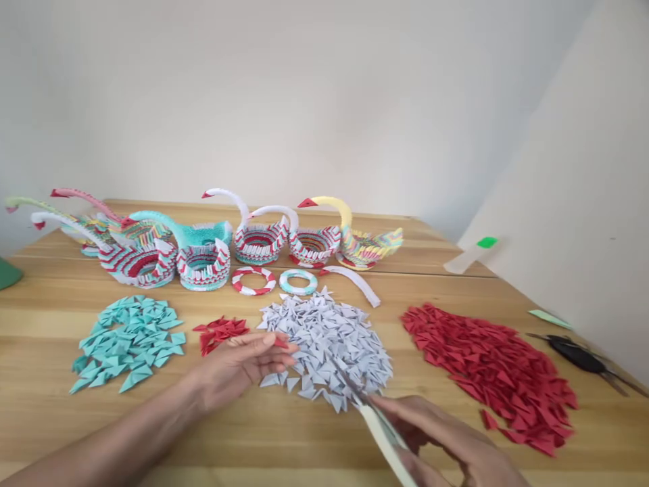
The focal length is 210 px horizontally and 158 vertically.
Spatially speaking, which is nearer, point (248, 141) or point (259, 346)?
point (259, 346)

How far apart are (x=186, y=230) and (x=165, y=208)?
31.7cm

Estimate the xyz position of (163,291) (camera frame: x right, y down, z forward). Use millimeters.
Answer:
(-328, 134, 368)

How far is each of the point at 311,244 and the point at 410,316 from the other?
0.935 ft

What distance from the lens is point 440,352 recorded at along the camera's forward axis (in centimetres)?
42.0

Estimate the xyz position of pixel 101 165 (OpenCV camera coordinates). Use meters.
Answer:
(-0.675, -0.321, 0.489)

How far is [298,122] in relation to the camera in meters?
0.572

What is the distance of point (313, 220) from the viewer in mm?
705

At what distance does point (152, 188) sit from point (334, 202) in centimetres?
57.7

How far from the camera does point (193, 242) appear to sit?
462 millimetres

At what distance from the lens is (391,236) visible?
1.910 ft

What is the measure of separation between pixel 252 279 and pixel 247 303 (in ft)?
0.236

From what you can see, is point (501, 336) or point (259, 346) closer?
point (259, 346)

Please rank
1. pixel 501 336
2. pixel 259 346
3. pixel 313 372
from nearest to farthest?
1. pixel 259 346
2. pixel 313 372
3. pixel 501 336

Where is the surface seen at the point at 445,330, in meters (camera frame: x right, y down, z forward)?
(0.209, 0.211, 0.467)

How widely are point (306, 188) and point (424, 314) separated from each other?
1.653ft

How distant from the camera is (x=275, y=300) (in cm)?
42.1

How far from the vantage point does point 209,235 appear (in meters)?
0.485

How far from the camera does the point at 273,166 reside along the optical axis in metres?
0.605

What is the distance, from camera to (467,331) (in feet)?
1.538

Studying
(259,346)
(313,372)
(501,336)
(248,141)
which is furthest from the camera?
(248,141)

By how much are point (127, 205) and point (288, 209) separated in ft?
2.053
